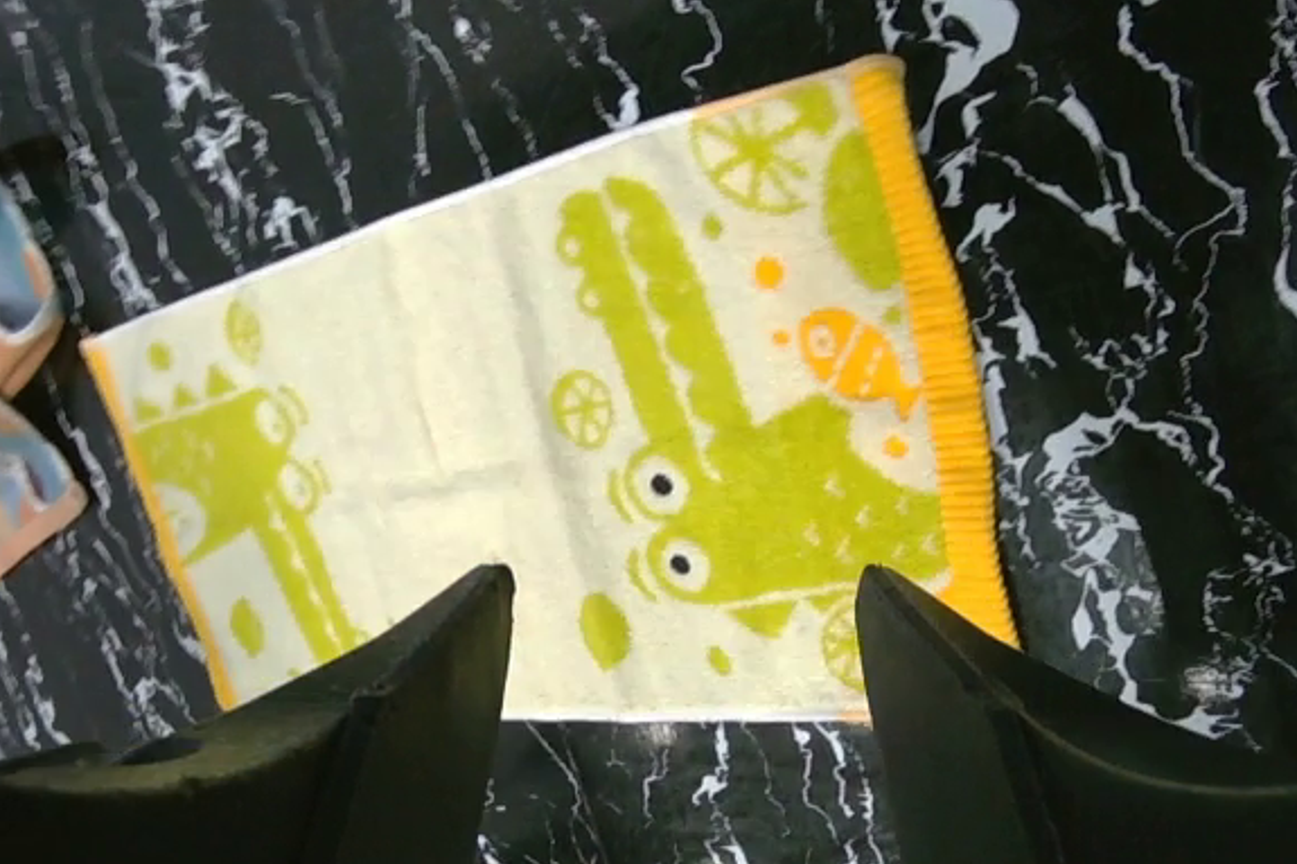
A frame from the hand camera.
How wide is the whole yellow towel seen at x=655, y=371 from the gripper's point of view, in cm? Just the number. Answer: 24.4
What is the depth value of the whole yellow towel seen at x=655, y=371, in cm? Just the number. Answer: 35.4
